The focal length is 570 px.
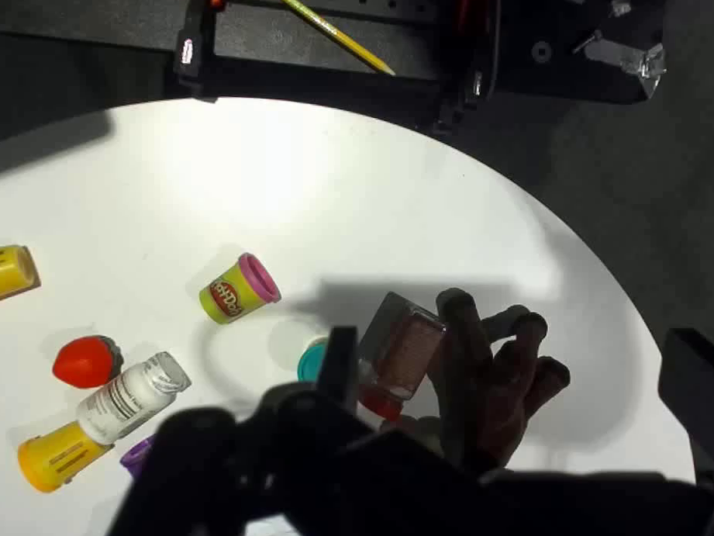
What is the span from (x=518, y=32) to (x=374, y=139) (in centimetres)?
16.1

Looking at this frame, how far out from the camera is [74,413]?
1.833 feet

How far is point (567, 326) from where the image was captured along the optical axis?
0.59m

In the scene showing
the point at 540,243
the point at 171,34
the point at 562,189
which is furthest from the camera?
the point at 562,189

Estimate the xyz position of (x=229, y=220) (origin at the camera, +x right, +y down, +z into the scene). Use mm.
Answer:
(-119, -44, 546)

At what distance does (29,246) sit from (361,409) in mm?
340

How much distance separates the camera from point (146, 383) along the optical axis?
540 mm

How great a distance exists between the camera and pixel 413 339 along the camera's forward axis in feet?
1.76

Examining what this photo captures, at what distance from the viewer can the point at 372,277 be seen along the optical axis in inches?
22.20

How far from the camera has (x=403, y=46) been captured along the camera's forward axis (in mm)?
502

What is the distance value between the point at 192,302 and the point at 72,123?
0.19 metres

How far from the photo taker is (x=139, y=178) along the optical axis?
0.54m

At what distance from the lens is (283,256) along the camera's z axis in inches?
21.84

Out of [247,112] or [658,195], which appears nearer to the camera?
[247,112]

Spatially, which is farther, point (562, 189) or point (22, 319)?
point (562, 189)

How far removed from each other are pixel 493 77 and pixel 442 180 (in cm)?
12.7

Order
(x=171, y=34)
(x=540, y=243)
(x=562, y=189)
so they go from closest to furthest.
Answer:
(x=171, y=34) < (x=540, y=243) < (x=562, y=189)

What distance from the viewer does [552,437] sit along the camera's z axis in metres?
0.60

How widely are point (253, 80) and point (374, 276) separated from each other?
213 millimetres

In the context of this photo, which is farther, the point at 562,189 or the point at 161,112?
the point at 562,189

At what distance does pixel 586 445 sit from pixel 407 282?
27.3cm

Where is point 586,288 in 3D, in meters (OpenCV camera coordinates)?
(0.242, 0.021, 0.582)

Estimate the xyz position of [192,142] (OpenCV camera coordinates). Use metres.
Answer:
(-0.149, -0.115, 0.534)
